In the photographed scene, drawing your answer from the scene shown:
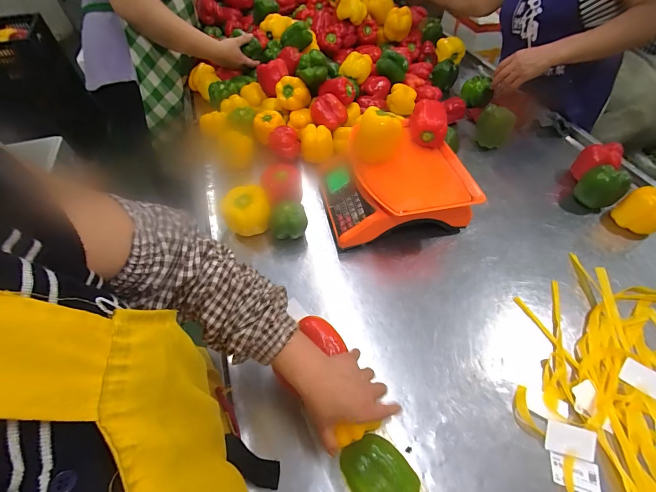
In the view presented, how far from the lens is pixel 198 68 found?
1088 mm

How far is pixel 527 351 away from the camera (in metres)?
0.528

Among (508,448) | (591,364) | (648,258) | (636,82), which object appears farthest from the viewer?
(636,82)

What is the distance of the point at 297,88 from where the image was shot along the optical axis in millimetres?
838

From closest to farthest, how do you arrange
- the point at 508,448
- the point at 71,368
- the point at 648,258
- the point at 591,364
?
1. the point at 71,368
2. the point at 508,448
3. the point at 591,364
4. the point at 648,258

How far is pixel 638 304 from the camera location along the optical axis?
1.938 feet

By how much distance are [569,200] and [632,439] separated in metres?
0.536

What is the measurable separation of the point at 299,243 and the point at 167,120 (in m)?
0.751

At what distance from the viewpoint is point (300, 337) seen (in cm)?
35.9

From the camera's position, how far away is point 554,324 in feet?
1.861

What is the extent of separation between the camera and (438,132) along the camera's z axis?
641 mm

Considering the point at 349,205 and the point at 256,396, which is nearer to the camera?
the point at 256,396

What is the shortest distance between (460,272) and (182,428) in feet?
1.839

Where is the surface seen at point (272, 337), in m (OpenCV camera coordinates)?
(-0.061, 0.101, 0.337)

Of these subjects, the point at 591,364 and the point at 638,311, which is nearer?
the point at 591,364

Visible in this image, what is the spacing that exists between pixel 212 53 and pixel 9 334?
1.017 m

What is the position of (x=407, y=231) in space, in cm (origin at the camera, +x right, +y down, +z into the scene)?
(18.1, -3.3, 69.7)

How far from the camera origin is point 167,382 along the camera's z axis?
21.0 cm

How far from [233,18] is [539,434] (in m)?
1.797

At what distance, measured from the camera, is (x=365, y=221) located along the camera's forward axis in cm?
60.0

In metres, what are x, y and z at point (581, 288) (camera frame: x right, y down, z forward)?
(0.513, 0.086, 0.618)

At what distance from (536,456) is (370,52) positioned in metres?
1.219

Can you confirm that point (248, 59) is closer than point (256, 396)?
No
